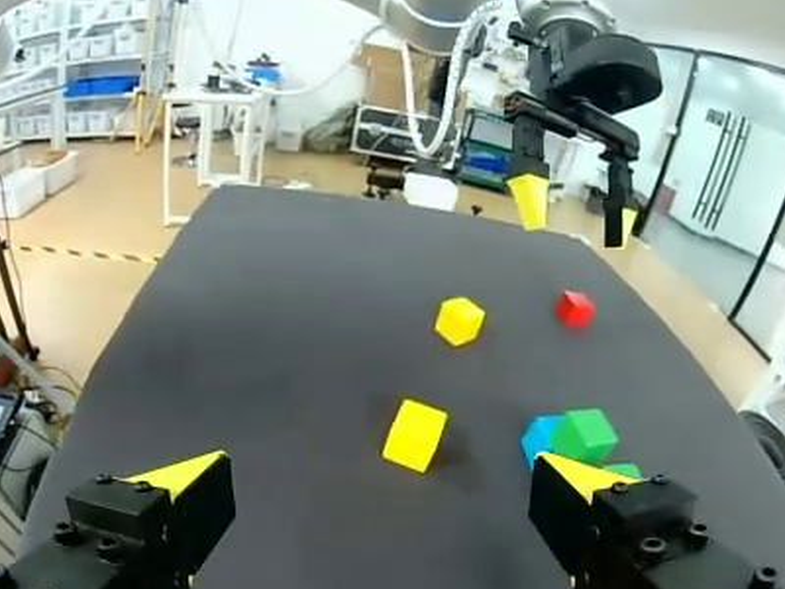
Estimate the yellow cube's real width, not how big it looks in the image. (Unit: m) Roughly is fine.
Roughly 0.03 m.

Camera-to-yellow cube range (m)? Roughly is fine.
0.25 m.

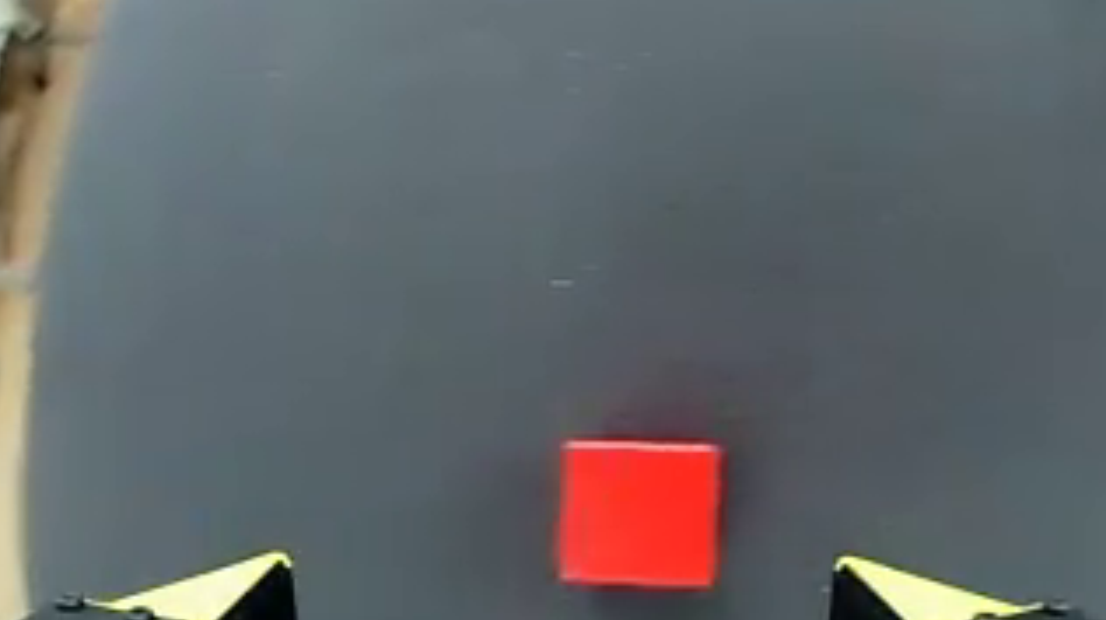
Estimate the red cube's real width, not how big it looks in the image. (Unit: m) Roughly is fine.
Roughly 0.03 m.

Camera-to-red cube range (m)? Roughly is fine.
0.15 m.

